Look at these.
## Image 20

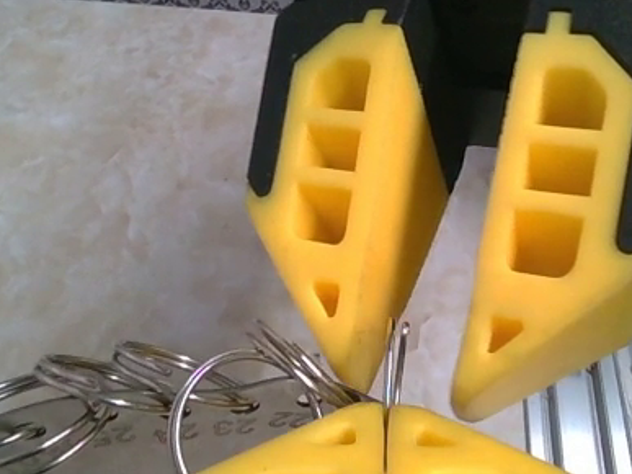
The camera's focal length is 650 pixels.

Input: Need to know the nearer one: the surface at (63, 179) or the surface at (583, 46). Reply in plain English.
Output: That's the surface at (583, 46).
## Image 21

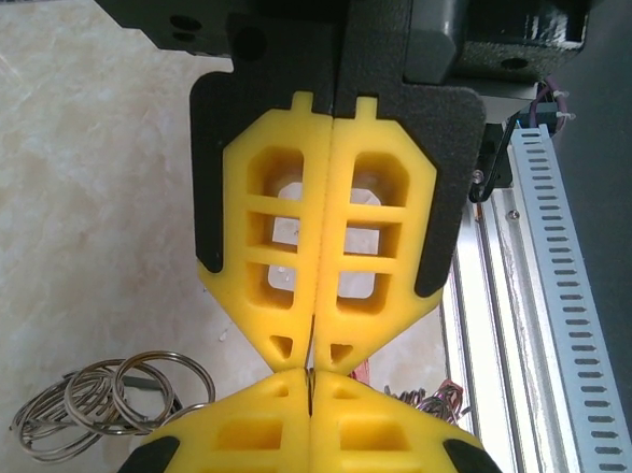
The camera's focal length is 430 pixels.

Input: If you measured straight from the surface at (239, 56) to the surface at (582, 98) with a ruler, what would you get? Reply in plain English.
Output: Somewhere around 49.5 cm.
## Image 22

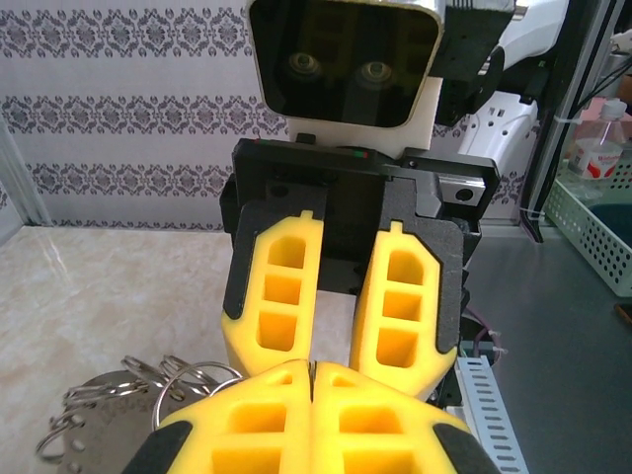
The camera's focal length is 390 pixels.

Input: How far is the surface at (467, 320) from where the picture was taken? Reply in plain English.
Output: 55.4 cm.
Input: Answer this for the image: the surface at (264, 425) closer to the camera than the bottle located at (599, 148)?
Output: Yes.
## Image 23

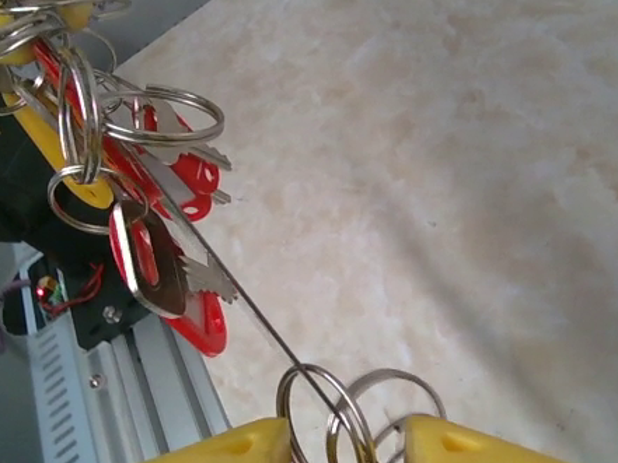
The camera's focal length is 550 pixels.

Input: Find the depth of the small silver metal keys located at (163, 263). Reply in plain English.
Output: The camera is 12.0 cm from the small silver metal keys located at (163, 263).
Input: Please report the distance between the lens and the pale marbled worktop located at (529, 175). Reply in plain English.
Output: 34.1 cm.
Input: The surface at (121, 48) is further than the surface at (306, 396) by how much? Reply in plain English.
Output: Roughly 37.5 cm.
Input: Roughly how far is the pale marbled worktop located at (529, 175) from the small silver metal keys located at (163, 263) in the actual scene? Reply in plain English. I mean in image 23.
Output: roughly 28.3 cm
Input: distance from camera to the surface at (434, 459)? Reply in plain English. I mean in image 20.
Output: I'd estimate 7.5 cm.
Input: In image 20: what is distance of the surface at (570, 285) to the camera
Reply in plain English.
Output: Roughly 9.3 cm.
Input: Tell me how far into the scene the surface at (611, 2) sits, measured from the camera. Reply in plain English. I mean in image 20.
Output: Maybe 9.7 cm.
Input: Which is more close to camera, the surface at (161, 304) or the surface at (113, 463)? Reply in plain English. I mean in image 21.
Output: The closer one is the surface at (113, 463).
